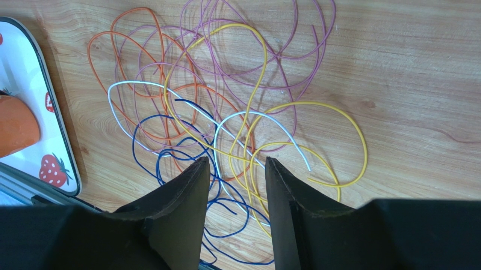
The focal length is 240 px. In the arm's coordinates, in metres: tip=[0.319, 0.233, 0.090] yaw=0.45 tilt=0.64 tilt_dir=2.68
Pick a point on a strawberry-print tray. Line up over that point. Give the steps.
Strawberry-print tray: pixel (46, 160)
Going straight down, the gripper lands at: (272, 124)
Gap right in the picture ≈ -0.400 m
Gap up in the picture ≈ -0.122 m
Picture right, in the arm's axes = (cos(yaw), sin(yaw)) = (cos(0.45), sin(0.45)) = (0.900, 0.435)
Picture up, in the arm's axes = (-sin(yaw), cos(yaw)) = (-0.435, 0.900)
Move = gap right * picture right + gap up * picture up = -0.400 * (0.900, 0.435) + (-0.122) * (-0.435, 0.900) = (-0.307, -0.284) m
Goal = tip + move = (0.319, 0.233) + (-0.307, -0.284) = (0.012, -0.051) m
Length of the move = sqrt((-0.307)^2 + (-0.284)^2) = 0.418 m
Already lined up (within 0.02 m)? 0.418 >= 0.02, so no
